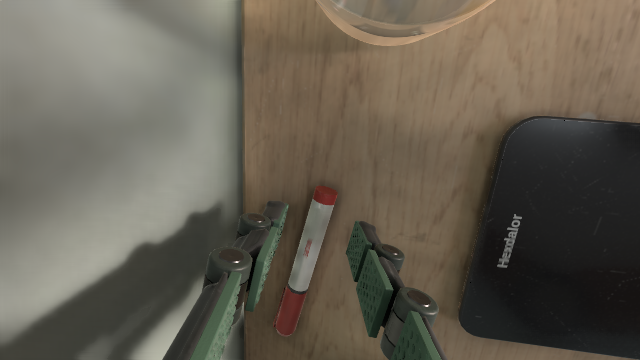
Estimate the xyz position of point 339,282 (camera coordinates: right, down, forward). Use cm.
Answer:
(1.7, 8.7, 24.4)

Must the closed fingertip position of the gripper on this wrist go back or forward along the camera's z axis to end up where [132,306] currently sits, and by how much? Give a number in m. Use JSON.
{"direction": "back", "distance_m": 0.045}

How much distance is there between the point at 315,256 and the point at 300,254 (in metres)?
0.012

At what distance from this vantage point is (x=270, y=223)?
14.6cm

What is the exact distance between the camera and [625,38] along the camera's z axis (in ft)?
0.570

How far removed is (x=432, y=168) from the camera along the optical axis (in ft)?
0.683

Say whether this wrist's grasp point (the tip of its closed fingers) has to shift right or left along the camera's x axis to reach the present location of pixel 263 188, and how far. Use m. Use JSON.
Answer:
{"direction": "left", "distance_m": 0.043}

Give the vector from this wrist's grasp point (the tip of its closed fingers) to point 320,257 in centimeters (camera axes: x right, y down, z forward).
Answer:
(0.2, 2.8, 7.3)

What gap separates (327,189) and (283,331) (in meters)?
0.129

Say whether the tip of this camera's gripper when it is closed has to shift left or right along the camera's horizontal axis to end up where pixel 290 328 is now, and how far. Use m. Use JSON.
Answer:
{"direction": "left", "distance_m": 0.024}

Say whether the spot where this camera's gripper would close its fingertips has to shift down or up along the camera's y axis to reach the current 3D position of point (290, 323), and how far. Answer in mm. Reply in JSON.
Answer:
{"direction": "down", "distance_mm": 83}

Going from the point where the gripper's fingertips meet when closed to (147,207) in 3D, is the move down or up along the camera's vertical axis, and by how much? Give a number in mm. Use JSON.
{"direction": "up", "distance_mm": 25}

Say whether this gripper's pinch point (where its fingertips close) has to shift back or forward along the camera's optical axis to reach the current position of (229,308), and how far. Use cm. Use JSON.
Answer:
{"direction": "back", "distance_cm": 8.2}

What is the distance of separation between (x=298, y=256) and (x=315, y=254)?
0.54 inches

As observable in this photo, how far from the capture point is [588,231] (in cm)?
19.1

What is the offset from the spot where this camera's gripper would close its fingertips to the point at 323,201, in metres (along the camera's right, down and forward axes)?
(0.004, -0.021, 0.040)

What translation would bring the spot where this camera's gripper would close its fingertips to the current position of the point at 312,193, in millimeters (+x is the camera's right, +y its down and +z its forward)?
(-5, -26, 58)

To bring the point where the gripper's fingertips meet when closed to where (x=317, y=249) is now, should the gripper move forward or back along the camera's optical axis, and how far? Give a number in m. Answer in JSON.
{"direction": "forward", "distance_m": 0.055}

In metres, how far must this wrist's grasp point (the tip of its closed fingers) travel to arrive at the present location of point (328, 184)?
0.064

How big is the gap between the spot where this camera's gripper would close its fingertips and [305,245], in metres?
0.055
